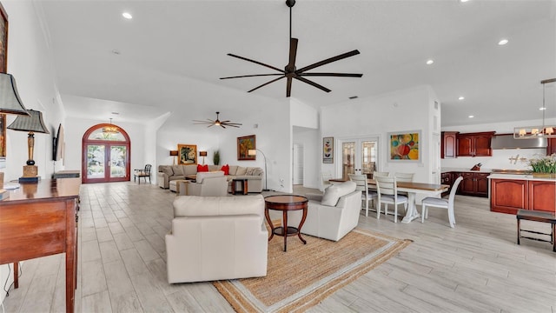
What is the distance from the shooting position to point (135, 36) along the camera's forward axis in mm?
3875

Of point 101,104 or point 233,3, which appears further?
point 101,104

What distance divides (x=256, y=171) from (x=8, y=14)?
682 cm

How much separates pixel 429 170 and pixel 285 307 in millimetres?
5487

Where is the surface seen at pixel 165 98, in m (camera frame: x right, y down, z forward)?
(-3.50, -1.80, 7.33)

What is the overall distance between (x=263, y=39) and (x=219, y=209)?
2923 mm

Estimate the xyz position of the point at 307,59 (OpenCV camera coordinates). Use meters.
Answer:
(0.58, -1.86, 4.52)

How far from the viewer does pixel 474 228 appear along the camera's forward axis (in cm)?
414

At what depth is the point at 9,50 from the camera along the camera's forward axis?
214 cm

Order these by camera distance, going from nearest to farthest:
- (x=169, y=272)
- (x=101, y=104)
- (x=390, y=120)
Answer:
(x=169, y=272) → (x=390, y=120) → (x=101, y=104)

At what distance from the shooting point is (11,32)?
2.23 meters

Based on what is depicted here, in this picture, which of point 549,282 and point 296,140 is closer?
point 549,282

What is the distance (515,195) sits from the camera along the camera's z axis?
5.09 m

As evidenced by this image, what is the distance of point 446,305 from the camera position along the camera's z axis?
2.01 m

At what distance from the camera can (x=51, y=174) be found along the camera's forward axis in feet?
16.4

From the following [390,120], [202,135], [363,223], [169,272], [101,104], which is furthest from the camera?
[202,135]

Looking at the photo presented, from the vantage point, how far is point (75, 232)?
58.9 inches

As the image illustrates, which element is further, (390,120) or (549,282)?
(390,120)

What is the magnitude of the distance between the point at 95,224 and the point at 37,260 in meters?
1.54

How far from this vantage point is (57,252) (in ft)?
4.62

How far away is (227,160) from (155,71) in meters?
6.40

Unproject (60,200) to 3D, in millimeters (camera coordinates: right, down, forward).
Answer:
(-1301, 262, 1406)

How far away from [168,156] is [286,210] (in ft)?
31.7
